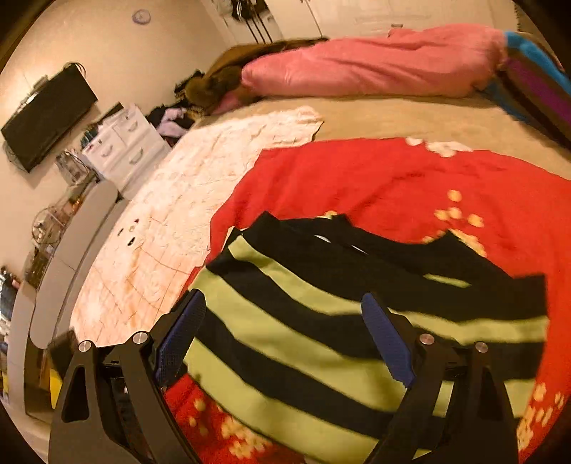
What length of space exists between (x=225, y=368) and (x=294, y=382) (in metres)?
0.08

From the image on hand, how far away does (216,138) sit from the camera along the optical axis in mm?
656

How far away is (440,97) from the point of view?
38.9cm

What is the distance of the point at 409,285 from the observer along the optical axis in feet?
0.62

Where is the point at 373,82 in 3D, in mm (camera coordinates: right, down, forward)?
(237, -404, 441)

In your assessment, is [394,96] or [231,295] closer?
[231,295]

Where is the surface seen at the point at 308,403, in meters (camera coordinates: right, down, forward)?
(0.022, 0.154, 0.155)

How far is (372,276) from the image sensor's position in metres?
0.21

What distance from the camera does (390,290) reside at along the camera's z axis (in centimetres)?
19.0

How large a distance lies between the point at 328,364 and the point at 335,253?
117 millimetres

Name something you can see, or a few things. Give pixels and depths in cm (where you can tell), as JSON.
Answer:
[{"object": "red blanket", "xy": [375, 186], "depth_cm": 28.1}, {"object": "blue-and-purple striped cloth", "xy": [535, 82]}, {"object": "pink pillow", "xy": [375, 61], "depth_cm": 41.2}]

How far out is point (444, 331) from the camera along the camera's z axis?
0.13 metres

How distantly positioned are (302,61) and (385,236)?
25.74 inches

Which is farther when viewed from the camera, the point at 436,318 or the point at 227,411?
the point at 227,411

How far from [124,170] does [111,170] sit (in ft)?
0.32

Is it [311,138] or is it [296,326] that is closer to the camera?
[296,326]

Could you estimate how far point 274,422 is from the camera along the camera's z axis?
0.15 m

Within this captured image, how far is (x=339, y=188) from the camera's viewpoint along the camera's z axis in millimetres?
304
